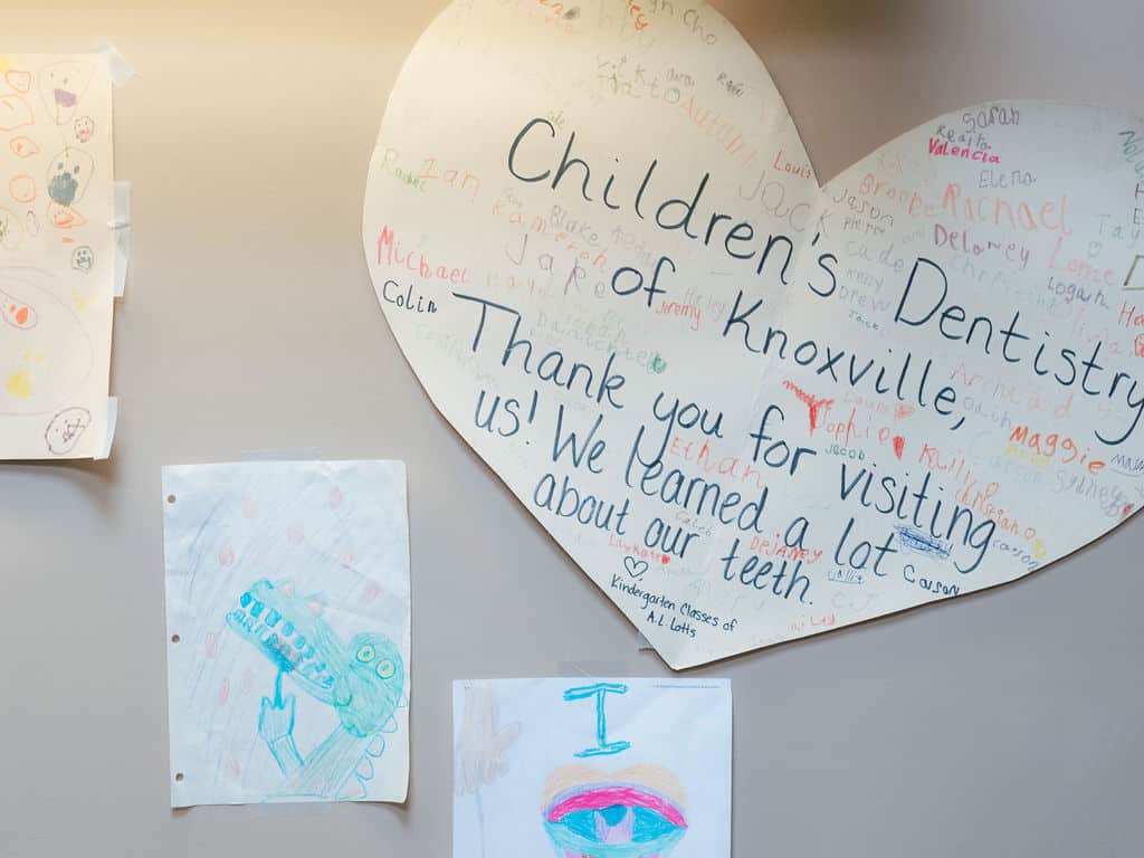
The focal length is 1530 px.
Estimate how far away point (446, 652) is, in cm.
127.5
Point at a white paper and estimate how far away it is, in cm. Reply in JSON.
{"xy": [286, 632], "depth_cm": 126.4}
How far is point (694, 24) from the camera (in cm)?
125.0
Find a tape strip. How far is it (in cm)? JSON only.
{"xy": [122, 232], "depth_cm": 124.8}
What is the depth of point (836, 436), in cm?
127.0
